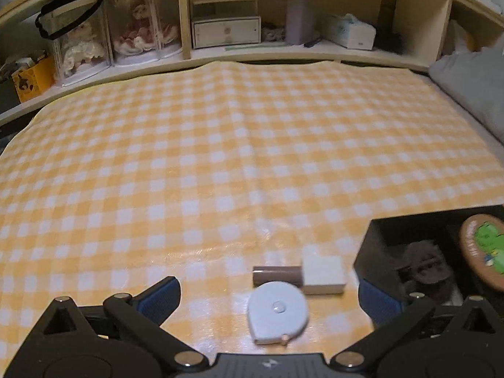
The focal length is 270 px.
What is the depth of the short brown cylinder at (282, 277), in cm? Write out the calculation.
Real size ≈ 4.5 cm
Edge pixels: (252, 277), (302, 277)
Apparent size = 302 − 252 = 50 px
Depth = focal length × real size / apparent size = 270 × 4.5 / 50 = 24.3 cm
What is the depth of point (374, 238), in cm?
21.8
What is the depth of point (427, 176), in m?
0.35
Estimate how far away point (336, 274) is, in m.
0.24
